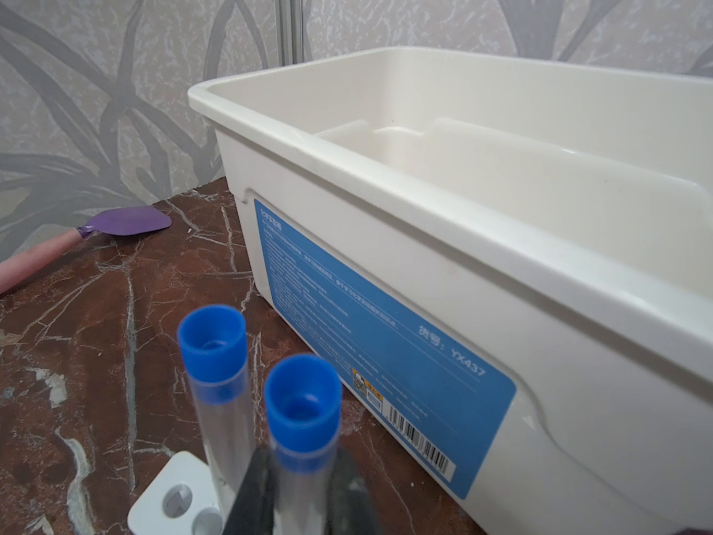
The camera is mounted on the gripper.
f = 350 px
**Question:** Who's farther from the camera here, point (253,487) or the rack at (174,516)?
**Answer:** The rack at (174,516) is the more distant one.

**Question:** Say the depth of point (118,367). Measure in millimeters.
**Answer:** Estimated at 256 millimeters.

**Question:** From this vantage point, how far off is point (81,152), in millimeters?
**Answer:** It's about 427 millimeters away.

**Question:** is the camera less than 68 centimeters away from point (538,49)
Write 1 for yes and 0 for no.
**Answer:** 1

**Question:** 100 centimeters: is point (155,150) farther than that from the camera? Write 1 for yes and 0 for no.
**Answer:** 0

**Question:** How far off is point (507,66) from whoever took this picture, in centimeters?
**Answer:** 29.8 centimeters, roughly.

